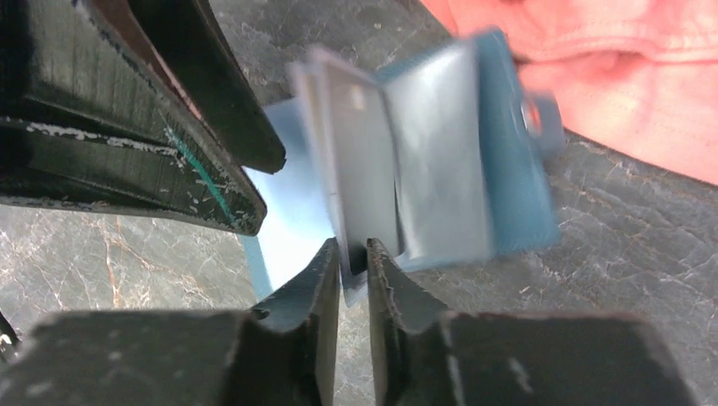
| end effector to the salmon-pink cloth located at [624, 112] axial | 2.3 inches |
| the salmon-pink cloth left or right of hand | right |
